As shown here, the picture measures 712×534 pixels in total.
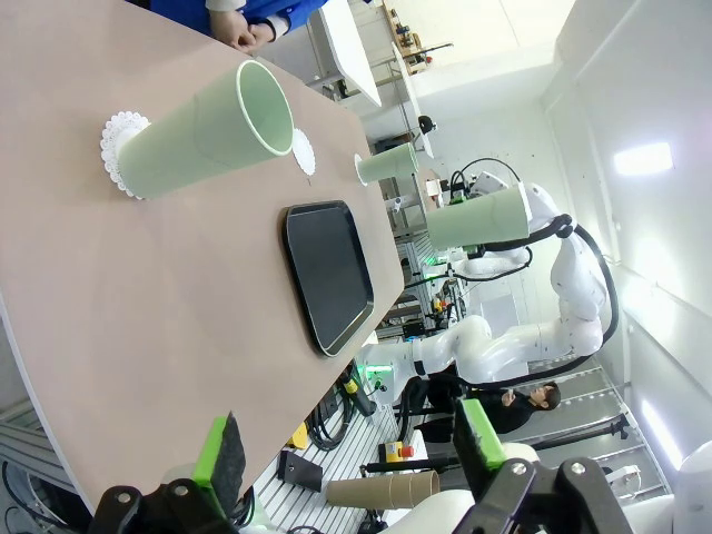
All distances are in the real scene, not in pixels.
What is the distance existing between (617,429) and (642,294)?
1.371 meters

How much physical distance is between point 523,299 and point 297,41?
394.3 cm

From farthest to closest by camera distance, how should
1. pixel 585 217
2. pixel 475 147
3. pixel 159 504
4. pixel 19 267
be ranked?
pixel 475 147 > pixel 585 217 > pixel 19 267 > pixel 159 504

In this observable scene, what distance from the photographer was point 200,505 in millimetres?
84

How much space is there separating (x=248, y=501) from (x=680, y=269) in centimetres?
327.7

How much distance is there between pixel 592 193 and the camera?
13.182 feet

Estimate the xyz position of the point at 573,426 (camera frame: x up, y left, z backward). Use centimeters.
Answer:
(-168.1, -237.8, -371.3)

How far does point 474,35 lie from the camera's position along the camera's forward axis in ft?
13.786

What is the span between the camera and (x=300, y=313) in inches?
24.49

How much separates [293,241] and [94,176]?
36.7cm

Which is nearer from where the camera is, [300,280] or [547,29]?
[300,280]

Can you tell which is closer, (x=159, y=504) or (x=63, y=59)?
(x=159, y=504)

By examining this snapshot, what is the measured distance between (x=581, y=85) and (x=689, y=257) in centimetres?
226.6

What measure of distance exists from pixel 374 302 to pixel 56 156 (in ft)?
2.442

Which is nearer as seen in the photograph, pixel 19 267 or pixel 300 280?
pixel 19 267

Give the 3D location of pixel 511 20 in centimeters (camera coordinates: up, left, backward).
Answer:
(310.6, -193.9, -405.3)

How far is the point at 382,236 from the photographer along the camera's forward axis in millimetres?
1177

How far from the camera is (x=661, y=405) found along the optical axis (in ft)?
9.414

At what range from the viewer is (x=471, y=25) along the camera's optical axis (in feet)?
13.729

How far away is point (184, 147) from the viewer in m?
0.300

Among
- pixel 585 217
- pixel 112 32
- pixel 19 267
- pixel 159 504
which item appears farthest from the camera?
pixel 585 217

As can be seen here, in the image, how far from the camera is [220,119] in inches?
10.90

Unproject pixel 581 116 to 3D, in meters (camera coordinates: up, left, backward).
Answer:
(1.723, -2.514, -3.754)
